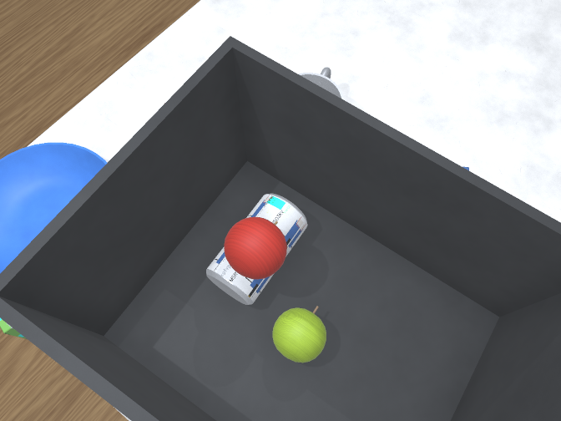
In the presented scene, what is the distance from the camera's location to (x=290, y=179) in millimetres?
591

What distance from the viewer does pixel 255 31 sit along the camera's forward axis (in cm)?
72.2

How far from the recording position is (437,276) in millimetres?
559

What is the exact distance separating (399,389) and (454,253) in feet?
0.55

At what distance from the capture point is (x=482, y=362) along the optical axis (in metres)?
0.51

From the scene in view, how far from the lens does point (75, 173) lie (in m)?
0.61

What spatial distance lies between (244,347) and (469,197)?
30.4 centimetres

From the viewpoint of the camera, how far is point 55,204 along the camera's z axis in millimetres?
602

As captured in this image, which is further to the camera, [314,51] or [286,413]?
[314,51]

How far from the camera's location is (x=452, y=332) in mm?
539

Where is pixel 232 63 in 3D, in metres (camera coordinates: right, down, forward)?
(-0.046, -0.143, 0.445)

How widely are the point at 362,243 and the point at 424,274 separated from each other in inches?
3.39

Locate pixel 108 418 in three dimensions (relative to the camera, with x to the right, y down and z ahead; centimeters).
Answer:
(-44.1, 53.8, 120.3)

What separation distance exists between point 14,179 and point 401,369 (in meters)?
0.54

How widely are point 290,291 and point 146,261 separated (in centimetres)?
17.3

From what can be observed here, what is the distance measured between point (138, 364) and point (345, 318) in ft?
0.78

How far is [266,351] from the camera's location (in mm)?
531

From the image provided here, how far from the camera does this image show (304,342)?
0.48 m

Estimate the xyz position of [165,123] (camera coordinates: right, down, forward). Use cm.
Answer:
(-9.9, -7.6, 40.3)
